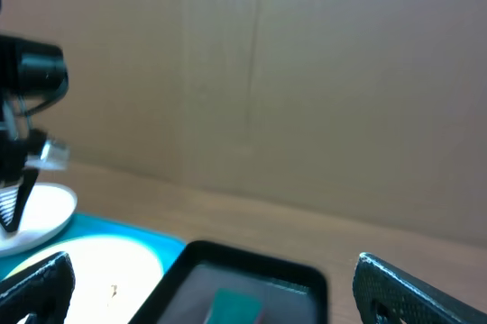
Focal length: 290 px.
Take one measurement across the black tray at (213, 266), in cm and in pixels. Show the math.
Real span ~ 19.9 cm
Edges: (160, 282), (326, 282)
Span in the image = 326 - 160 = 166 px
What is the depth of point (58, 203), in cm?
52.2
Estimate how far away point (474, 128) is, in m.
0.46
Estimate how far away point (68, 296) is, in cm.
9.3
